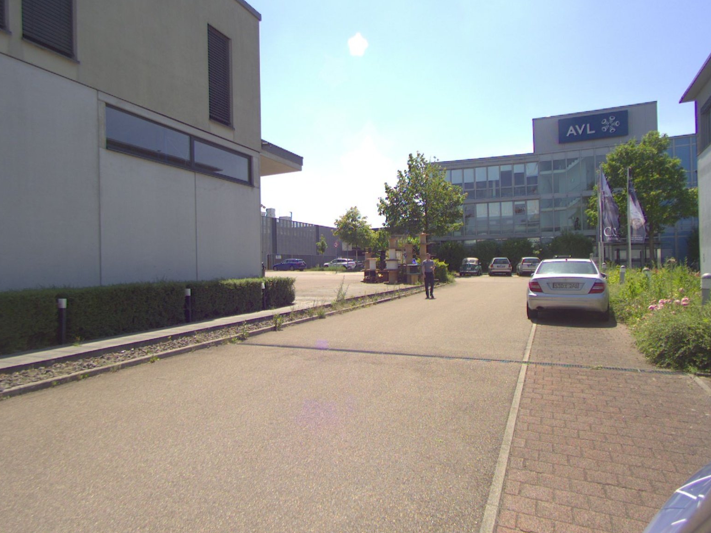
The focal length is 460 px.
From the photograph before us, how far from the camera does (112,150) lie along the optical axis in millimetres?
9527

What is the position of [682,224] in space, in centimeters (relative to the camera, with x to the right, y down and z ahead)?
(2843, -351, 4222)

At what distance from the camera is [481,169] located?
4787cm

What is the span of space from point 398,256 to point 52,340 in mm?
22544

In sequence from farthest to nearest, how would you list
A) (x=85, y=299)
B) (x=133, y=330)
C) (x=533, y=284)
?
1. (x=533, y=284)
2. (x=133, y=330)
3. (x=85, y=299)

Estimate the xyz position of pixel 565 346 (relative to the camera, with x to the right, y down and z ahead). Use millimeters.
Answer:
(3381, 1252, 7723)

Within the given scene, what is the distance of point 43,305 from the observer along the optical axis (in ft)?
22.7

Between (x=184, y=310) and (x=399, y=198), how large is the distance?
101 feet

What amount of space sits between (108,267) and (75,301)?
7.01 ft

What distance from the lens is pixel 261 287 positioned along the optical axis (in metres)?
12.5

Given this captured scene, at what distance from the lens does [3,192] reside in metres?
7.49

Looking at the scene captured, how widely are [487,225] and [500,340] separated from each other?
41.3 metres

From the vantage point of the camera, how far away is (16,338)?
657 centimetres

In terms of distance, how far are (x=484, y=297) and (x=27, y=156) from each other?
1461 centimetres

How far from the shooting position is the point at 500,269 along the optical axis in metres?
37.4

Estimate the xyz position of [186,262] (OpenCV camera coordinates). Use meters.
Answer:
(-4.35, -0.10, 11.53)

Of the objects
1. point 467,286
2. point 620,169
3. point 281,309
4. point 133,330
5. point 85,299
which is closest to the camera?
point 85,299

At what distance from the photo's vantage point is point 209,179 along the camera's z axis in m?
12.4

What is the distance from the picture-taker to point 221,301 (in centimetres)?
1093

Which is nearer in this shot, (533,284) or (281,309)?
(533,284)

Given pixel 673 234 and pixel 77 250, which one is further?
pixel 673 234

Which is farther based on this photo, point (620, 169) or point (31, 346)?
point (620, 169)

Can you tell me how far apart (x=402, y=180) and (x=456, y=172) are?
10513 mm
